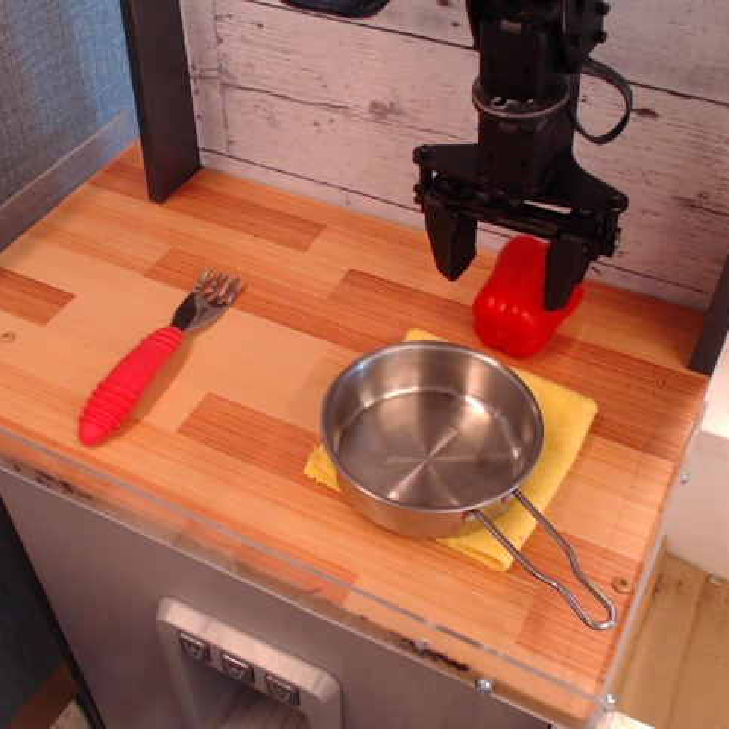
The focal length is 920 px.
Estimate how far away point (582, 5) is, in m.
0.358
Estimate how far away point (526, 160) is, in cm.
39.9
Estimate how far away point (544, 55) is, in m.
0.362
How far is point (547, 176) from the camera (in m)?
0.417
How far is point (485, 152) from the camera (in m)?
0.408
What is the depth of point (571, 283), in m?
0.430
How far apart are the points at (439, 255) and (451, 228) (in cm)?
2.0
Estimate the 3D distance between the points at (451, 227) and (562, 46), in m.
0.106
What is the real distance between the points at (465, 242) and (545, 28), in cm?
13.5
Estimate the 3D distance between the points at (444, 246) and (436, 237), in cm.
0.6
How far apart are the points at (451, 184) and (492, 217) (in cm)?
2.5
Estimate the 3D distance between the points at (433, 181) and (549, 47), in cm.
9.8
